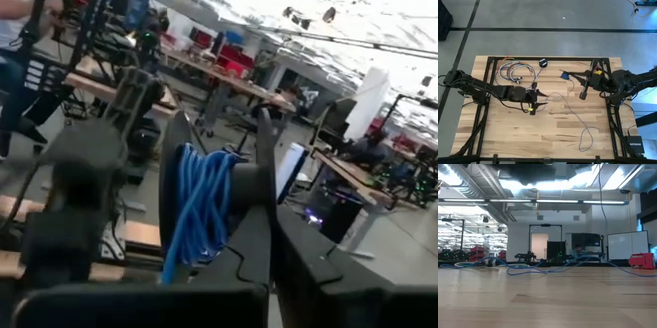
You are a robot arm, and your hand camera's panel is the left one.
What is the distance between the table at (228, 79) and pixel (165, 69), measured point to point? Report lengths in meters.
A straight line from the table at (228, 79) to pixel (165, 69) would be 0.995 meters long.

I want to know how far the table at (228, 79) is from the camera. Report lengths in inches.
The depth of the table at (228, 79) is 174.9 inches.

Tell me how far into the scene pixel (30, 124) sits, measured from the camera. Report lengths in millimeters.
Looking through the camera, pixel (30, 124) is about 2363 millimeters away.

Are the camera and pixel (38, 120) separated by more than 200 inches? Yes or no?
No

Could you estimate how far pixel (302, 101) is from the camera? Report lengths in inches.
The camera sees pixel (302, 101) at a depth of 197.1 inches.

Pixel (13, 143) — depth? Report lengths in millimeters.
Measured from the camera, pixel (13, 143) is 2481 millimeters away.

